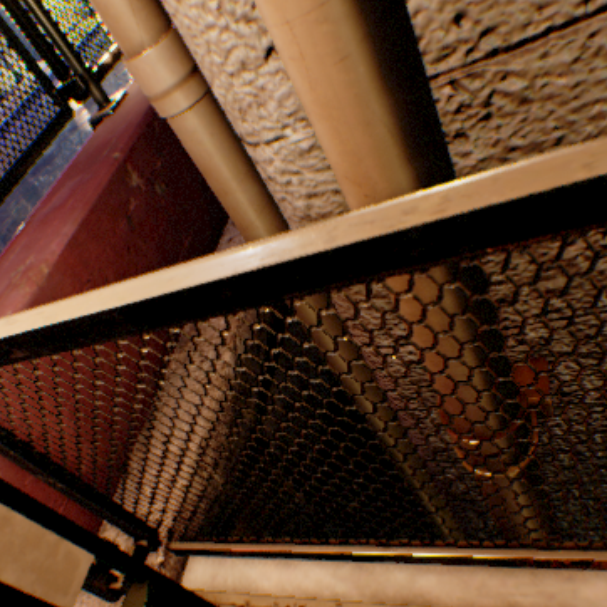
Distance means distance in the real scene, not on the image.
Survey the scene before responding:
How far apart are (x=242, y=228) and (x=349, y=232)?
1.46m

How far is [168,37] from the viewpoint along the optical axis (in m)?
1.74

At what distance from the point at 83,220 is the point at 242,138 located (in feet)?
3.98

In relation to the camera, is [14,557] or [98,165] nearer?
[14,557]

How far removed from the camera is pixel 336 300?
5.97 feet

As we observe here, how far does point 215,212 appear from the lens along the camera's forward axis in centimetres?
337

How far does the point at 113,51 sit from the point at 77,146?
214 inches

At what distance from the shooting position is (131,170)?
2760mm

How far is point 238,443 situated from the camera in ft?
7.98

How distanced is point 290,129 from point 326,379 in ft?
8.73

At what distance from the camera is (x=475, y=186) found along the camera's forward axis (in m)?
0.70

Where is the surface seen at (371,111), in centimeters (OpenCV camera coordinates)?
(10, -29, 91)

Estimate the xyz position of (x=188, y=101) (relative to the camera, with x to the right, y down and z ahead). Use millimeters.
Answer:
(-377, -633, 1835)

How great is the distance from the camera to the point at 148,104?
311 centimetres

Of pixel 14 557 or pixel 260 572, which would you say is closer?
pixel 14 557

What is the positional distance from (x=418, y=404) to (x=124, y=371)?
1.31 meters

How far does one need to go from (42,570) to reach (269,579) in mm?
874

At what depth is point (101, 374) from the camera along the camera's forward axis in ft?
7.46

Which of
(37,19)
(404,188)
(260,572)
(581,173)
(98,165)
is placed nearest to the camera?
(581,173)

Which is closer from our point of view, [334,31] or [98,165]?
[334,31]

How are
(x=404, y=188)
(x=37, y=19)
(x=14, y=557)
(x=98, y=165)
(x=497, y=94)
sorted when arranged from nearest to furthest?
(x=404, y=188) → (x=14, y=557) → (x=497, y=94) → (x=98, y=165) → (x=37, y=19)

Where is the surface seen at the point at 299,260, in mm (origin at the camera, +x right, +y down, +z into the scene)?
(-8, -54, 770)

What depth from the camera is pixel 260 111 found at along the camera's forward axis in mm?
1355
